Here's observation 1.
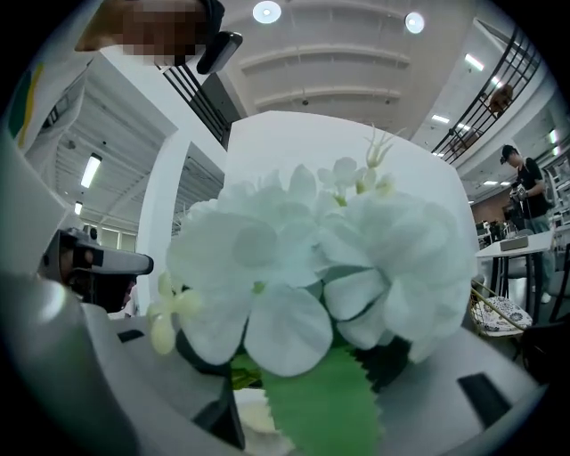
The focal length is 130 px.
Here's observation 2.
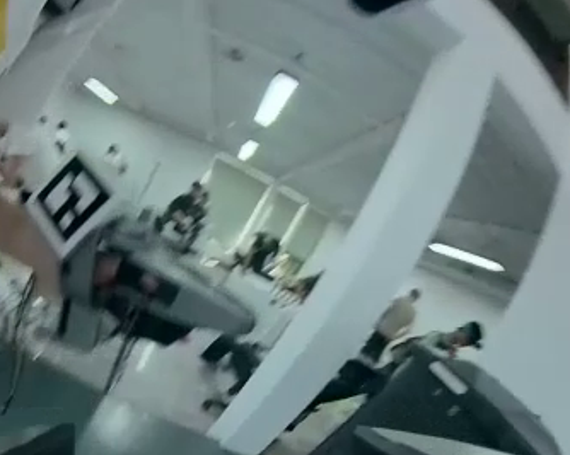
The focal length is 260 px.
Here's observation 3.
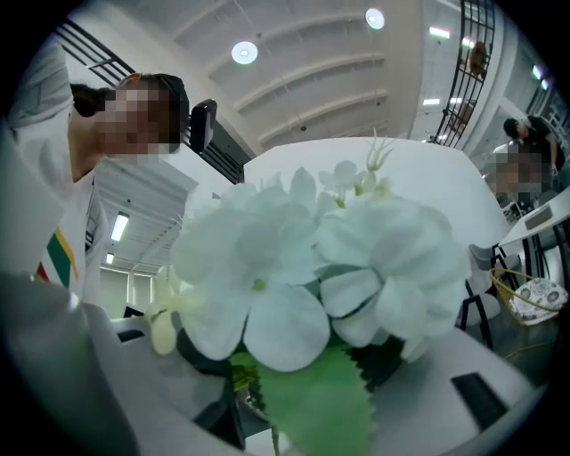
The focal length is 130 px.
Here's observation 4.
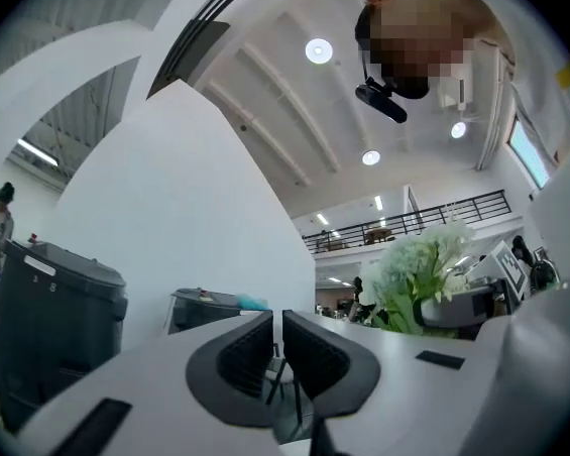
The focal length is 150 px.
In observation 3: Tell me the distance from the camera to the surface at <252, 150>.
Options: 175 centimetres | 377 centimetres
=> 377 centimetres
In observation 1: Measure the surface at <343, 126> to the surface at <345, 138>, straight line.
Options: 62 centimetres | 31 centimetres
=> 31 centimetres
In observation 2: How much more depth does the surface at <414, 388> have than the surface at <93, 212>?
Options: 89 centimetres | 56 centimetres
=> 56 centimetres
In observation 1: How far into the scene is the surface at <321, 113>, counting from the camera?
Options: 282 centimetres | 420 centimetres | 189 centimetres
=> 420 centimetres
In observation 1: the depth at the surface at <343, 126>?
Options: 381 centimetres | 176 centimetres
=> 176 centimetres
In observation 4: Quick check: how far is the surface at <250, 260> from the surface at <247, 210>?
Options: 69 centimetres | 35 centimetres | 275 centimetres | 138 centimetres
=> 69 centimetres
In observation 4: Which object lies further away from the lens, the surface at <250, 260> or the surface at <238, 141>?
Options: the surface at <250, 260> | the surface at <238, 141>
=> the surface at <238, 141>
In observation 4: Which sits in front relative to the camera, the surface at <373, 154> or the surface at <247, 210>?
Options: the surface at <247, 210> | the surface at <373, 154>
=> the surface at <247, 210>
